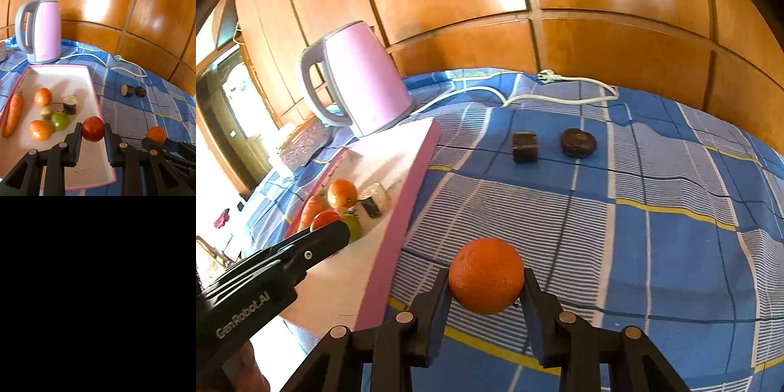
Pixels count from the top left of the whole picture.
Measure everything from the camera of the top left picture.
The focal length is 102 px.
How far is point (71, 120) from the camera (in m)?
0.188
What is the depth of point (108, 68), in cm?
39.7
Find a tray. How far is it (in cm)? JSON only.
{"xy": [59, 70], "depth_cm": 27.9}
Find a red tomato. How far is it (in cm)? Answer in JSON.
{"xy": [93, 129], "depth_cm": 10.4}
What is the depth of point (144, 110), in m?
0.265
